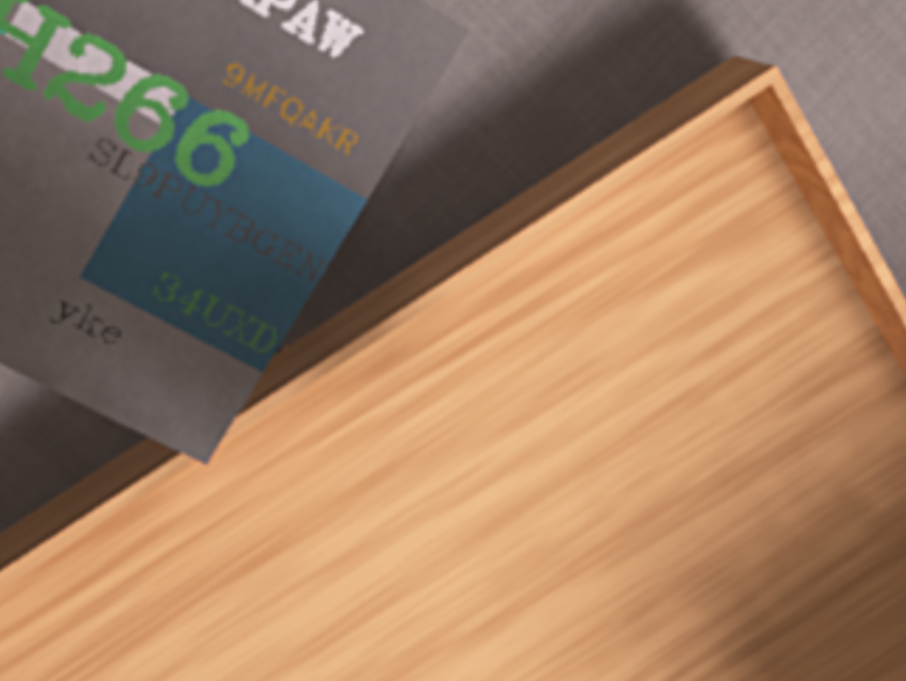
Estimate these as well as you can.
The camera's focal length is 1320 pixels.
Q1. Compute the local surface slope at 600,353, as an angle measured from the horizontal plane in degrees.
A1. 0

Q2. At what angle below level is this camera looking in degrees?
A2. 73

